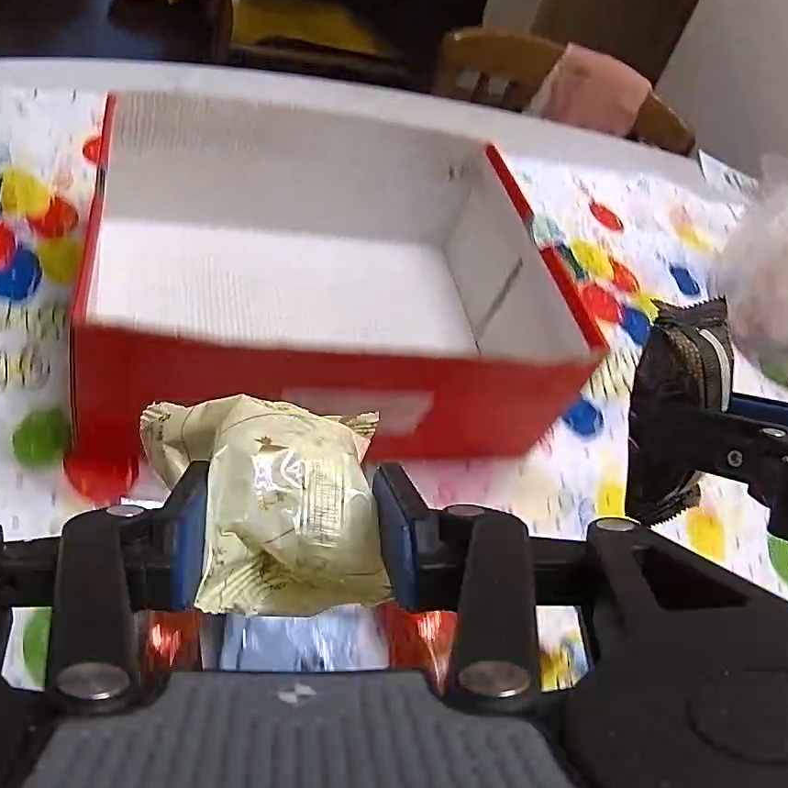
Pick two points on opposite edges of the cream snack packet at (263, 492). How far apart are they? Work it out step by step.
Physical size ≈ 5.0 cm
Endpoints: (256, 399), (273, 613)
Size in the image = sqrt((273 - 256)^2 + (613 - 399)^2) = 215 px
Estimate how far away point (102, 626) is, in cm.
7.0
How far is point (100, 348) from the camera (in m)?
0.290
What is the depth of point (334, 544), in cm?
13.6
